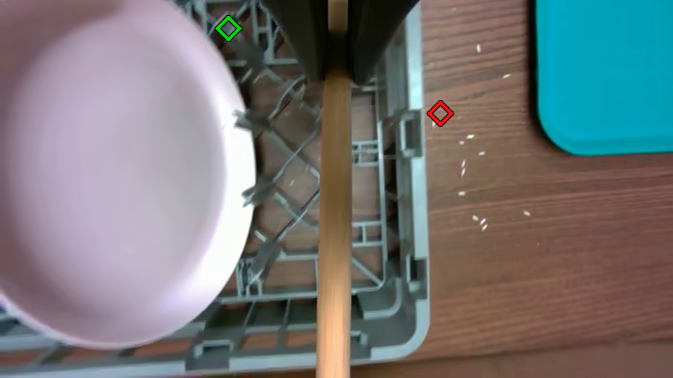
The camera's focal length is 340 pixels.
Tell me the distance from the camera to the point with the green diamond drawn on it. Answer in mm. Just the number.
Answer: 285
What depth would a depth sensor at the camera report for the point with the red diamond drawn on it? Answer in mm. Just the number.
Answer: 310
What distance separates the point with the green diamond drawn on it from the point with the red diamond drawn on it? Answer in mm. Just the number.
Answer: 199
